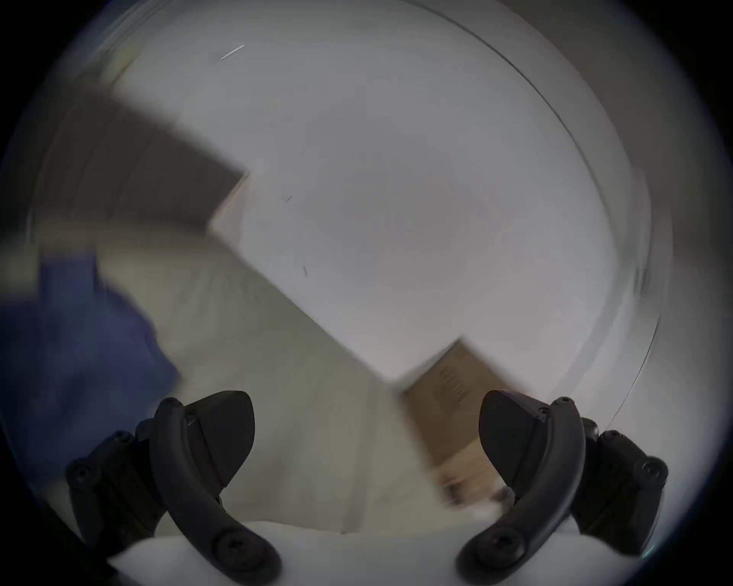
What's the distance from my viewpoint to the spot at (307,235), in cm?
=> 102.6 cm
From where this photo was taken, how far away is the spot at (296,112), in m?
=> 0.872 m
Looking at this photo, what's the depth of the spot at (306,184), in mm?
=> 974 mm
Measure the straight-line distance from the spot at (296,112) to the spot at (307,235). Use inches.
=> 28.5 in
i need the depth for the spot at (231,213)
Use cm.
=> 94.8 cm
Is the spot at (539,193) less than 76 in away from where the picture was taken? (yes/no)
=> Yes
